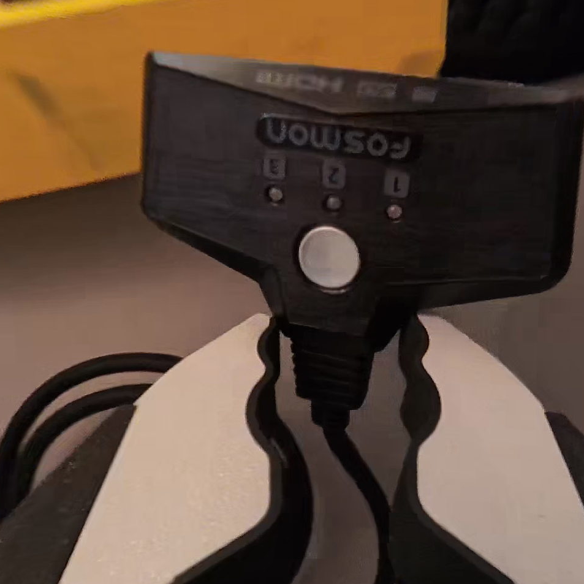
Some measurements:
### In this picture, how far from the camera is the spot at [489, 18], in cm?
24.8 centimetres

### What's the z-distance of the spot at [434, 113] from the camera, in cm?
10.2 centimetres

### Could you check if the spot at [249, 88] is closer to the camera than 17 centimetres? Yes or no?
Yes

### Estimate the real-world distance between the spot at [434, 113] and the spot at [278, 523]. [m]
0.083 metres

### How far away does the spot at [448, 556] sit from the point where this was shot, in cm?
6.1 centimetres

